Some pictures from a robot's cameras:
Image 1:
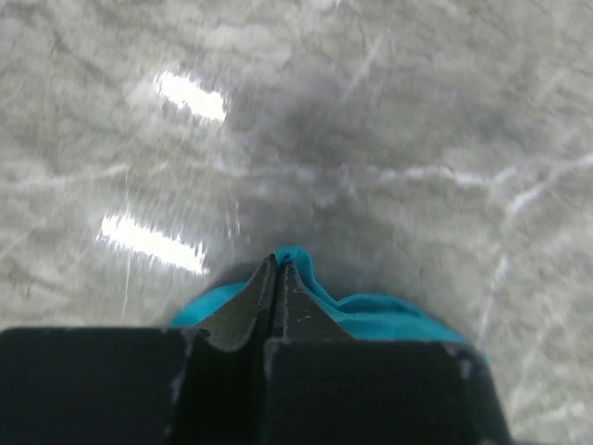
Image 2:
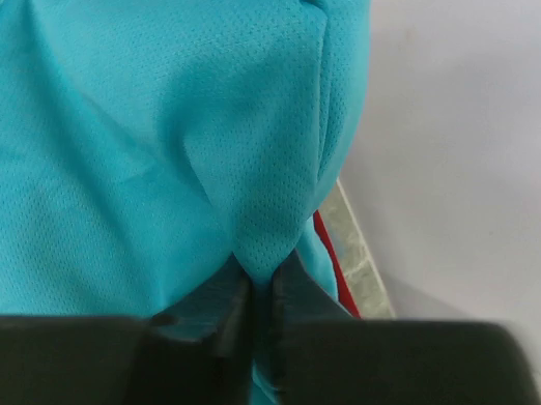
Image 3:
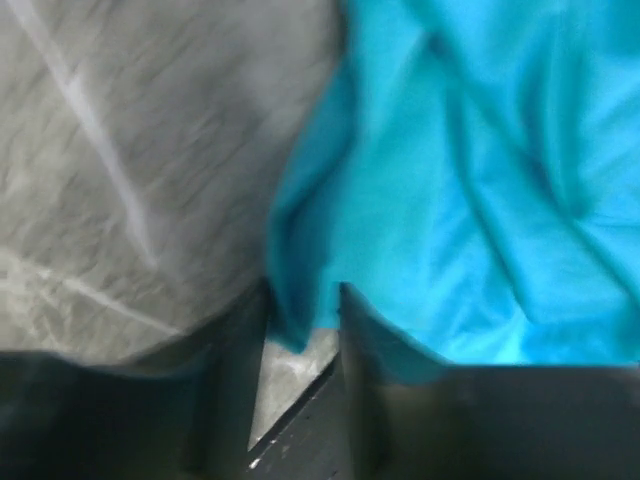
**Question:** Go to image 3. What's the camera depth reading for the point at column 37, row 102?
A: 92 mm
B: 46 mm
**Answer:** A

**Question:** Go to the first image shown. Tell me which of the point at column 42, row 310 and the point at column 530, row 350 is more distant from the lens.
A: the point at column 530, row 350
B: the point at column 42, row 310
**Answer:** A

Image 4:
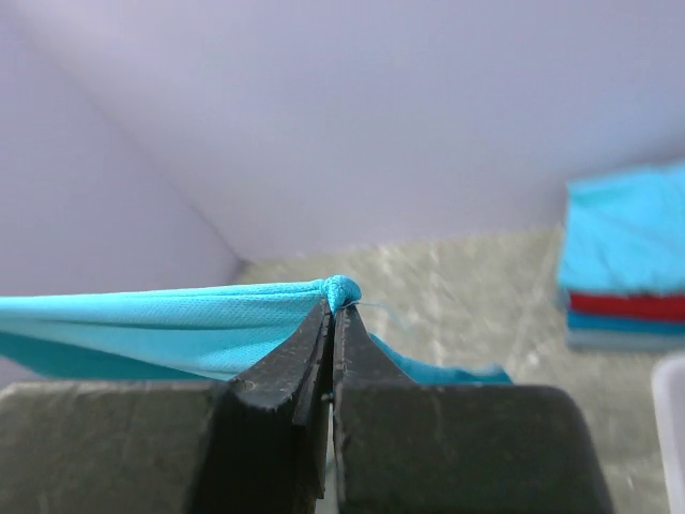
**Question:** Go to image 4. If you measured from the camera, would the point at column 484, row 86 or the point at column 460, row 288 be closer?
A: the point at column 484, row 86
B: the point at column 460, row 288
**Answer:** A

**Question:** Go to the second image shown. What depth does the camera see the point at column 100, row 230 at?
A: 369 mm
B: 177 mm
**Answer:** B

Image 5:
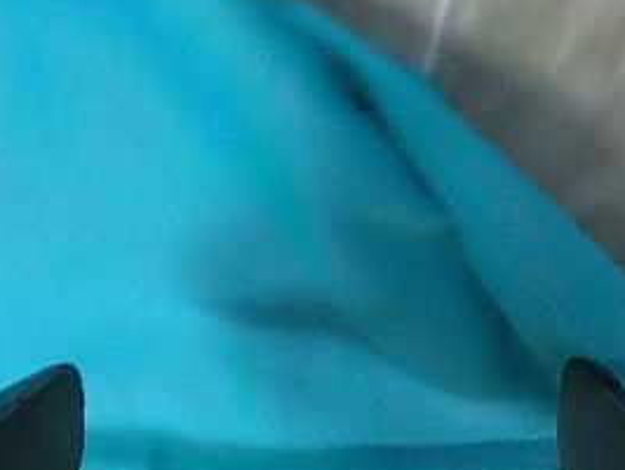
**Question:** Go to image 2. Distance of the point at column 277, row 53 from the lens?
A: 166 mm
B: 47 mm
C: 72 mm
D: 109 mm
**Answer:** D

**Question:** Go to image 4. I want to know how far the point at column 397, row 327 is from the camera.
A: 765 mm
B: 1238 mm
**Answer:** A

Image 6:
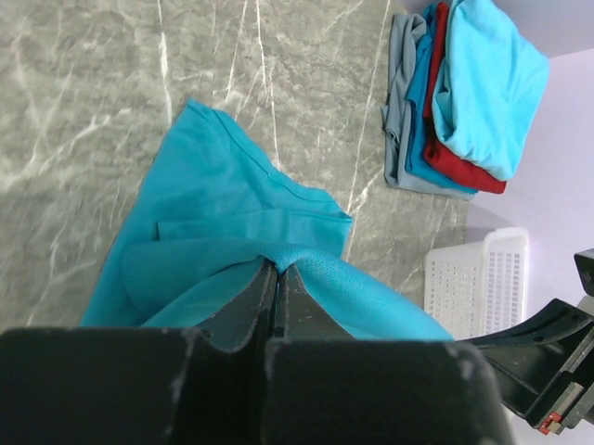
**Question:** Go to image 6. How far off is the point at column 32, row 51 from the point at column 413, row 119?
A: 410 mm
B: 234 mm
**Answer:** A

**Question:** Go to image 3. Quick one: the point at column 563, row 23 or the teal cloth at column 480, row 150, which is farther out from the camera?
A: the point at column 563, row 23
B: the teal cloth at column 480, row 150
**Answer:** B

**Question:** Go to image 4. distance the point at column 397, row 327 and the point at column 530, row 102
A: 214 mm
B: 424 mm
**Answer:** B

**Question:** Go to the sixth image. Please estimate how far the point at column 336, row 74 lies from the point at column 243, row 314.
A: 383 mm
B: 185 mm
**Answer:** A

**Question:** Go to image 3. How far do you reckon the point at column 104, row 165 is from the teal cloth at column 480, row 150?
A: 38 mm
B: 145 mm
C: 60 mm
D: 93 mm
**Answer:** B

